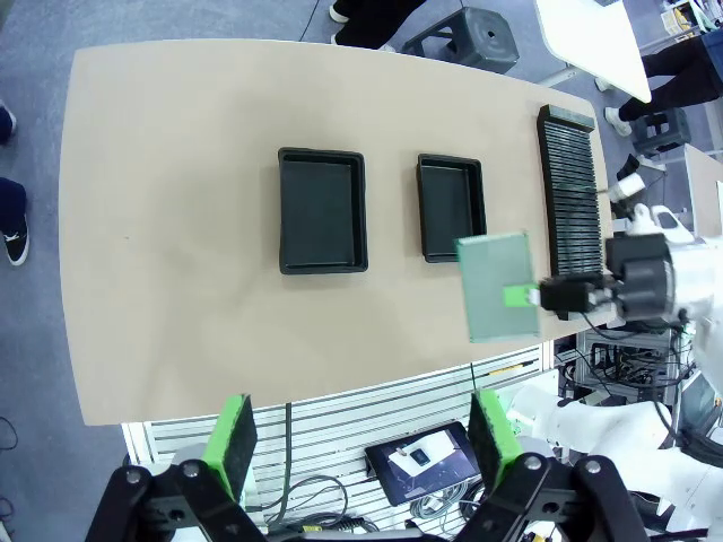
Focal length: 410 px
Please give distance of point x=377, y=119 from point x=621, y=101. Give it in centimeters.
285.5

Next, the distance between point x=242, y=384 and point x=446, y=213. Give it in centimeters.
45.7

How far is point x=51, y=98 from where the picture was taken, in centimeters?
110.6

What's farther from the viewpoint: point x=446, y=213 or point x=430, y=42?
point x=430, y=42

